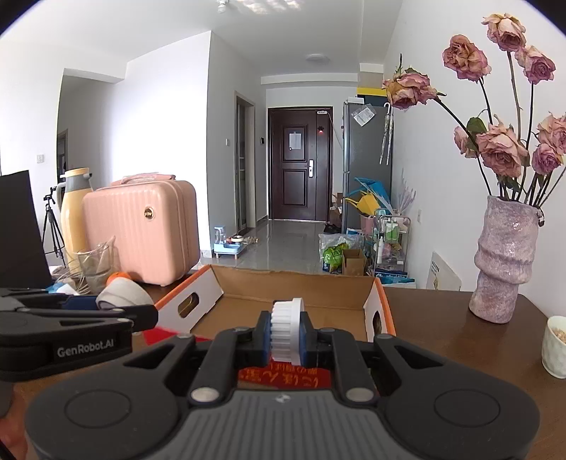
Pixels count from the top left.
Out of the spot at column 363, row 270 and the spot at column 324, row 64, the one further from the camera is the spot at column 324, row 64.
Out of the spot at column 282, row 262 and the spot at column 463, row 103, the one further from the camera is the spot at column 282, row 262.
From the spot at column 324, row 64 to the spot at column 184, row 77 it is 2.18 m.
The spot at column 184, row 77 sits 2.35 m from the camera.
